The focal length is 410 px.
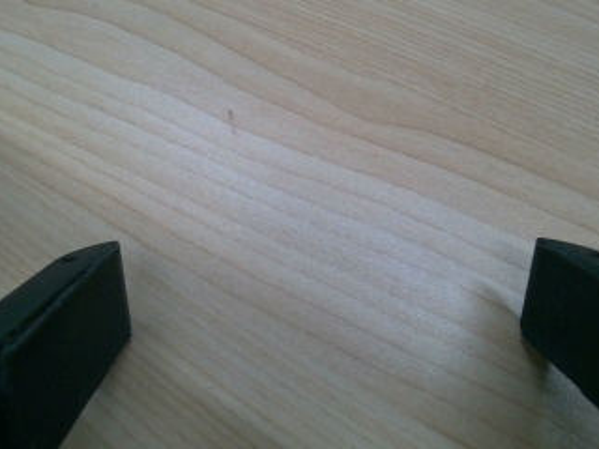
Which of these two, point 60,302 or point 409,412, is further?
point 409,412

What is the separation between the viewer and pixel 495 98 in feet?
0.495

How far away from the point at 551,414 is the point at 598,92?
115 millimetres

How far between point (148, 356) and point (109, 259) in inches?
1.98

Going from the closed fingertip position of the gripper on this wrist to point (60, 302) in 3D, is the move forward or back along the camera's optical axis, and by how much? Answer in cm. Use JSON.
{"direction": "back", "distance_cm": 4.3}

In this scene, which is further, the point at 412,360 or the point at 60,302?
the point at 412,360

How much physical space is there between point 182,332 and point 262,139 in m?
0.070

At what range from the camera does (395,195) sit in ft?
0.451

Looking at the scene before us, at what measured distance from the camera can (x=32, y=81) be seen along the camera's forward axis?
0.153 meters

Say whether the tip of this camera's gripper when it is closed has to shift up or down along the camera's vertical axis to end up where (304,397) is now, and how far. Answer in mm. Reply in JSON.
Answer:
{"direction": "down", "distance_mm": 44}

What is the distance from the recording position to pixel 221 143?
0.472 ft

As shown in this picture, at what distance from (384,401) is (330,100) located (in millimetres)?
103

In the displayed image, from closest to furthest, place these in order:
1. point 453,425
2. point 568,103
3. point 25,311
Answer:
point 25,311 < point 453,425 < point 568,103

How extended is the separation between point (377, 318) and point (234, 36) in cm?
12.0

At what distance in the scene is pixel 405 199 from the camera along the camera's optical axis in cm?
13.7

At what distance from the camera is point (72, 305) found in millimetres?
71

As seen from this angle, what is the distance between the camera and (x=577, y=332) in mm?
80

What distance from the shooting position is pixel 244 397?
117 mm

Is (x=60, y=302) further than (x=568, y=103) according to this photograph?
No

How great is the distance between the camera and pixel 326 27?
162 mm

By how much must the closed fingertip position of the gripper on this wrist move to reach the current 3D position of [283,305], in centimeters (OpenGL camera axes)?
(-1.1, -1.9, -1.3)

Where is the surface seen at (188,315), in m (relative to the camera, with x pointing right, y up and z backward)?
(-0.034, -0.028, -0.125)

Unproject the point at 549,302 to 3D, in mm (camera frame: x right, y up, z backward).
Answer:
(53, -16, -87)

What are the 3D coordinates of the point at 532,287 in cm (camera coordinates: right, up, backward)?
(5.2, -1.4, -9.1)

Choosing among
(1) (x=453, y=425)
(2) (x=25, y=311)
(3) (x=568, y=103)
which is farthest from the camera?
(3) (x=568, y=103)

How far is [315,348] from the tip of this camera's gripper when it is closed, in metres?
0.032

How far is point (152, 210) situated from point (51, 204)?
0.035m
